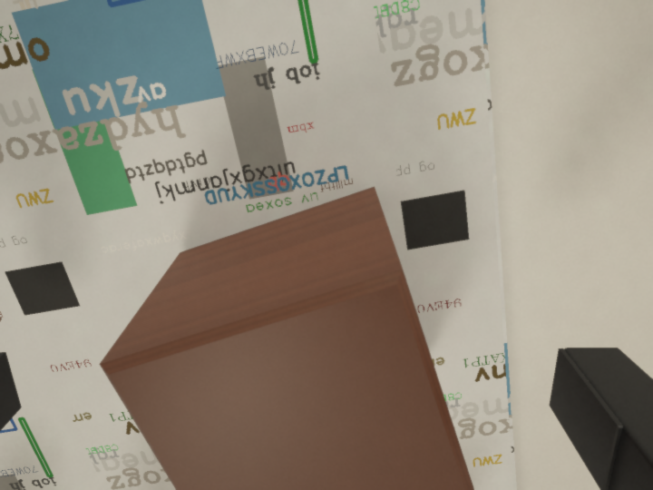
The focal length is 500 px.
the book near column 221, row 156 to the block near column 289, row 362 straight line: 4.6 cm.
real distance the point at column 598, row 131 to the point at column 250, row 435: 9.0 cm.
depth diff the point at column 598, row 131 - the block near column 289, row 362: 4.3 cm.
the book near column 221, row 156 distance from viewpoint: 9.2 cm.
